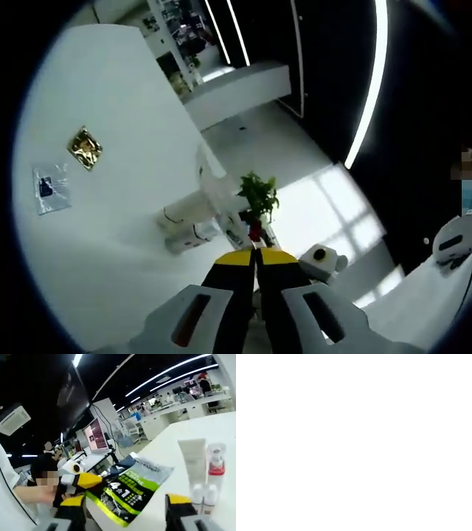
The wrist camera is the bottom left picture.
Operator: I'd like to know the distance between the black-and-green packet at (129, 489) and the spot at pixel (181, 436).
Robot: Around 2 feet, point to point.
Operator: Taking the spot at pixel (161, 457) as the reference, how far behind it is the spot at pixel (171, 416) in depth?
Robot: Depth difference is 7 feet.
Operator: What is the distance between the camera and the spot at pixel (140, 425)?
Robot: I'd say 12 feet.
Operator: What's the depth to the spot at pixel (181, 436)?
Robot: It's 2 feet away.
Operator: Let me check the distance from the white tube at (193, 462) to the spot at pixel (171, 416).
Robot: 10 feet or so.
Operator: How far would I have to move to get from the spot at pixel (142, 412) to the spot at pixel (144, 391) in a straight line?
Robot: Approximately 5 feet.
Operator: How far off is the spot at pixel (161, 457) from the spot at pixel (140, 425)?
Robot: Approximately 10 feet.
